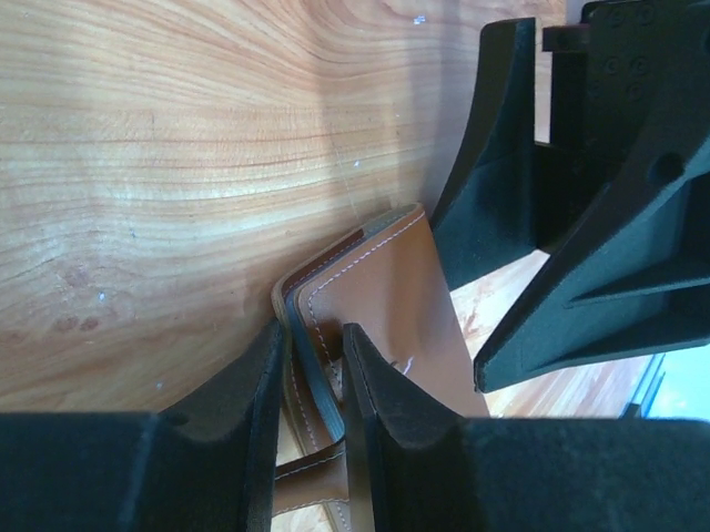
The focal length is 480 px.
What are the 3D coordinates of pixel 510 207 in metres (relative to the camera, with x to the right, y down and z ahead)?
(0.066, -0.025, 0.209)

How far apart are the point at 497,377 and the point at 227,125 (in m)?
0.11

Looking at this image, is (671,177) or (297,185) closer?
(671,177)

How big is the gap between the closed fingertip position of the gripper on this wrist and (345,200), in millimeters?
54

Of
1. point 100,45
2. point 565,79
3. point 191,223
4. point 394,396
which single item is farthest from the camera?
point 565,79

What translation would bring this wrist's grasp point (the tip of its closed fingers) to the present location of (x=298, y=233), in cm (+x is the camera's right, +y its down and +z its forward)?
(-0.7, -3.1, 1.2)

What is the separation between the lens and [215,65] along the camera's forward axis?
0.438 feet

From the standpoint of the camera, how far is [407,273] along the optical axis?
0.567ft

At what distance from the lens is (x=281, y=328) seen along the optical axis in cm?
13.4

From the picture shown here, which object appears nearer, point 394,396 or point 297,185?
point 394,396

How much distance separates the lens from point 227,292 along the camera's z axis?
0.14 meters

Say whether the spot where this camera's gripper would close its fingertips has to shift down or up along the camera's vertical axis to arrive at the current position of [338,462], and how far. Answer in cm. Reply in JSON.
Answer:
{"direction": "down", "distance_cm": 3.9}

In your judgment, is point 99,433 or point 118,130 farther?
point 118,130

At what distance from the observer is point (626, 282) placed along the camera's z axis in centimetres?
15.4

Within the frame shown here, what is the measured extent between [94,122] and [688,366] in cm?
84.2

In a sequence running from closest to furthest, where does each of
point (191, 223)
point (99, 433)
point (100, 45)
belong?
point (99, 433), point (100, 45), point (191, 223)

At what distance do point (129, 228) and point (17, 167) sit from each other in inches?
1.08

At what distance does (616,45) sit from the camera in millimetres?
164

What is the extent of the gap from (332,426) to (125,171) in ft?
0.30

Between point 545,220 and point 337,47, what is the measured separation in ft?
0.38

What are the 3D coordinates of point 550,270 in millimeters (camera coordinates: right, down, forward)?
(59, 2, 149)

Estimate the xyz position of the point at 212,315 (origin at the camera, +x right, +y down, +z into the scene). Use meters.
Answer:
(-0.041, 0.014, 0.135)

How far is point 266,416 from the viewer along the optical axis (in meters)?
0.07

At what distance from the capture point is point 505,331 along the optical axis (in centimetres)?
15.1

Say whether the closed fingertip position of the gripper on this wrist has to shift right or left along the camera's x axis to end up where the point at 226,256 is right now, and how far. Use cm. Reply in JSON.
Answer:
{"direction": "left", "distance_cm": 2.6}

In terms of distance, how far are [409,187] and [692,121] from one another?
10.2 centimetres

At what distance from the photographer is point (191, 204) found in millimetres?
129
